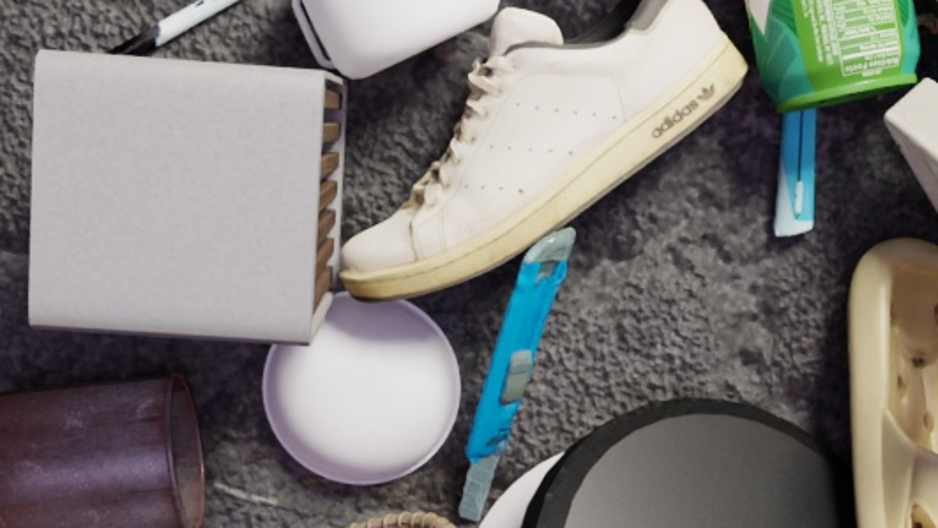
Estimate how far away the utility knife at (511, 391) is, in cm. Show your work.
Opposite edges: (555, 231), (459, 518)
Real size parallel to the image plane ≈ 16.1 cm
Size in the image = √((555 − 459)² + (518 − 231)²) = 303 px
Focal length ≈ 1620 px
Depth = focal length × real size ÷ size in the image = 1620 × 16.1 ÷ 303 = 86.1 cm
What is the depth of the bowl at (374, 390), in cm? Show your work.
Opposite edges: (262, 390), (461, 390)
Real size parallel to the image plane ≈ 10.9 cm
Size in the image = 461 − 262 = 199 px
Depth = focal length × real size ÷ size in the image = 1620 × 10.9 ÷ 199 = 88.7 cm
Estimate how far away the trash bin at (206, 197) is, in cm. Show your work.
Opposite edges: (29, 197), (341, 197)
Real size parallel to the image plane ≈ 14.8 cm
Size in the image = 341 − 29 = 312 px
Depth = focal length × real size ÷ size in the image = 1620 × 14.8 ÷ 312 = 76.8 cm
